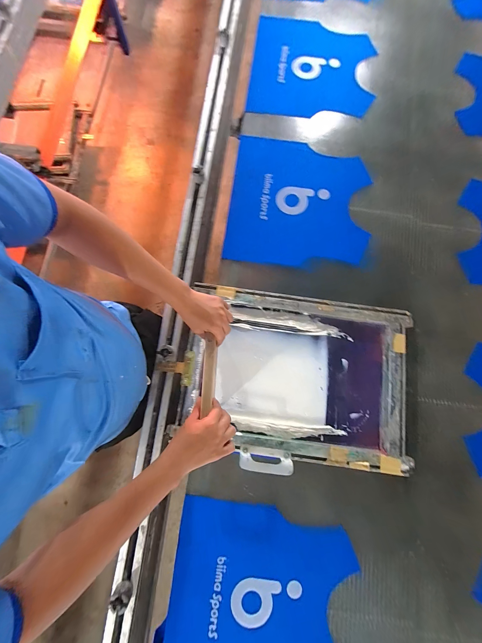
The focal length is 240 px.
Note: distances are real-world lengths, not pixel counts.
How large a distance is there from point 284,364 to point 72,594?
0.518m

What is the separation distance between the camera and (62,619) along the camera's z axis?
113.6 centimetres

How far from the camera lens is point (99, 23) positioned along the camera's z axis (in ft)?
4.512

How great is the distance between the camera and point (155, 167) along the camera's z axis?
171.0cm

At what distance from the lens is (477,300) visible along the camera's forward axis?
669mm

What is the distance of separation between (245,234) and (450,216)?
625 mm

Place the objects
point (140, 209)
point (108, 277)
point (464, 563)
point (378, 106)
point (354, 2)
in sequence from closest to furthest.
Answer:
point (464, 563), point (378, 106), point (354, 2), point (108, 277), point (140, 209)

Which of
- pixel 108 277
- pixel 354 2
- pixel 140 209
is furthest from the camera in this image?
pixel 140 209

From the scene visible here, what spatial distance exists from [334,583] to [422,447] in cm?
37.4

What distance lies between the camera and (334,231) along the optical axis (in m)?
0.692

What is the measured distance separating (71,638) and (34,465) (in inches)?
68.21

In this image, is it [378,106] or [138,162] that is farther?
[138,162]

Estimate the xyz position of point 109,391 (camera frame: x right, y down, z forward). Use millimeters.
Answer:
(-182, 97, 328)

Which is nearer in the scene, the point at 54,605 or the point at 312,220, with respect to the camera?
the point at 54,605

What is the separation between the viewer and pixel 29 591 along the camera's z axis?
286mm

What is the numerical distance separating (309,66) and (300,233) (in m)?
0.629

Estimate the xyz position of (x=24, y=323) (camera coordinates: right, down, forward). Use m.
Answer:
(-0.189, 0.001, 0.207)

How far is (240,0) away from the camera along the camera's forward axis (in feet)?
2.759

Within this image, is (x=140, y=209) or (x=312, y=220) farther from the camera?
(x=140, y=209)

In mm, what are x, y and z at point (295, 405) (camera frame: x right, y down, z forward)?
(138, 213, 598)

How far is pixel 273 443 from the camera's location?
1.848 feet

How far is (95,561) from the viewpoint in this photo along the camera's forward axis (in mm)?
325

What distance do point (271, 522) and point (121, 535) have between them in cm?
36.2
